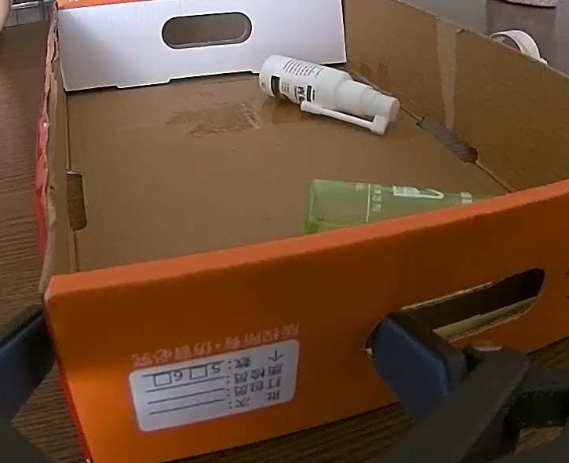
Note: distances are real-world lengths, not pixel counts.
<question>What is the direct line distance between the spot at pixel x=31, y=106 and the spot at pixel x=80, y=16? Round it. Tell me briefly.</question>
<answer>Close to 7cm.</answer>
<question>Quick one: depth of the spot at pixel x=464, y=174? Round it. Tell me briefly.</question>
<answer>The camera is 30cm from the spot at pixel x=464, y=174.</answer>
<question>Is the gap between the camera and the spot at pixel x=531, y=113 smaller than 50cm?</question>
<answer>yes</answer>
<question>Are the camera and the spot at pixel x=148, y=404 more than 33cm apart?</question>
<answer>no</answer>
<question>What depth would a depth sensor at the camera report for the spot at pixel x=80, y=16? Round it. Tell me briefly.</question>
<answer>37cm from the camera.</answer>
